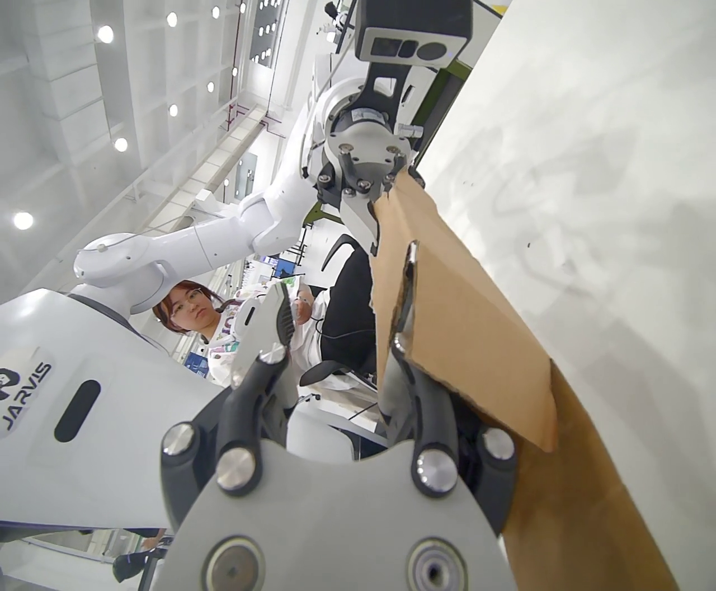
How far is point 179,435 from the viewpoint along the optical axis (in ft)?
0.209

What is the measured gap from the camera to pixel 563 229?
0.716ft

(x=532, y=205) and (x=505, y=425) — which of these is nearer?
(x=505, y=425)

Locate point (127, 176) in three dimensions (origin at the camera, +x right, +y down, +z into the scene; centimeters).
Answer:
(-359.1, -158.2, 404.5)

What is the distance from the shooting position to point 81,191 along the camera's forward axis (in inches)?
135.49

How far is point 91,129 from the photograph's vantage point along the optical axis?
3.343 meters

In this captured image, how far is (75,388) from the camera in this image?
0.899ft

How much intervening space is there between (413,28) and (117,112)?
5.413 meters

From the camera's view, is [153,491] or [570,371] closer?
[570,371]

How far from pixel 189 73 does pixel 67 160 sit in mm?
2481

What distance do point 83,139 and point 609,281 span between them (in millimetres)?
5226

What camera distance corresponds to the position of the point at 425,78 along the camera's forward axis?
1.194 meters

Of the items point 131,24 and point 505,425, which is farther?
point 131,24

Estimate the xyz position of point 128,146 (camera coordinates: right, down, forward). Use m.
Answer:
(-3.470, -1.989, 3.916)

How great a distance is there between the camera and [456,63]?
2.133 feet

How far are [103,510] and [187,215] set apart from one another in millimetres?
5294

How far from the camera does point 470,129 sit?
0.392 metres
